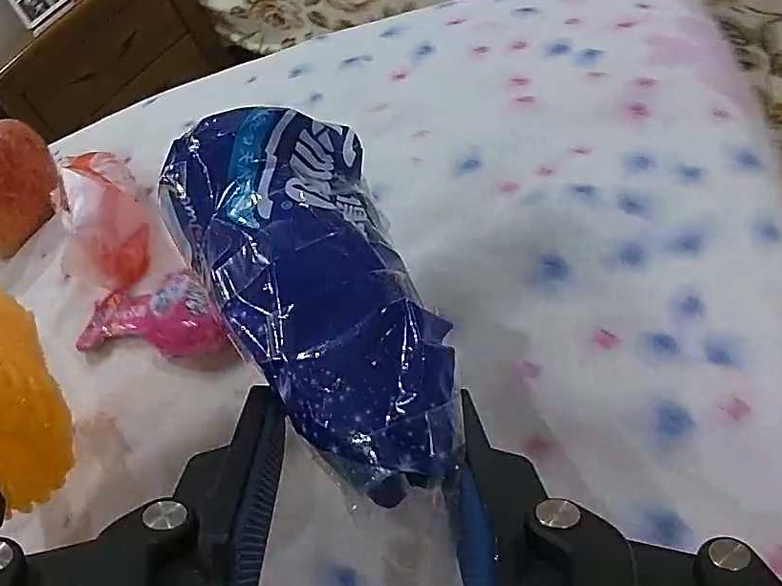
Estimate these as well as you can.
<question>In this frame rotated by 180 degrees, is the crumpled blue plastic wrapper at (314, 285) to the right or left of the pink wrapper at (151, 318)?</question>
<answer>left</answer>
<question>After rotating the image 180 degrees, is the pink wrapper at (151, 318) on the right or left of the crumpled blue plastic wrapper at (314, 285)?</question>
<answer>right</answer>
